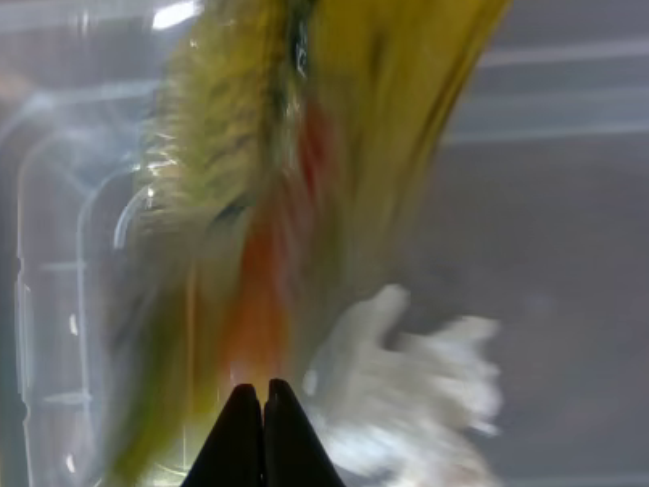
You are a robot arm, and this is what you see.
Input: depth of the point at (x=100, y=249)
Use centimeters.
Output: 17.1 cm.
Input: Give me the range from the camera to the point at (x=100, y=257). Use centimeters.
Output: 17.1 cm.
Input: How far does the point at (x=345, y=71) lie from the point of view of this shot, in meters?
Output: 0.180 m.
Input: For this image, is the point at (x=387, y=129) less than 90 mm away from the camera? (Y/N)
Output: N.
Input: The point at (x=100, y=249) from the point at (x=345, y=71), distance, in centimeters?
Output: 10.4 cm.
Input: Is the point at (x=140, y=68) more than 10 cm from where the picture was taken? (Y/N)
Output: Y.
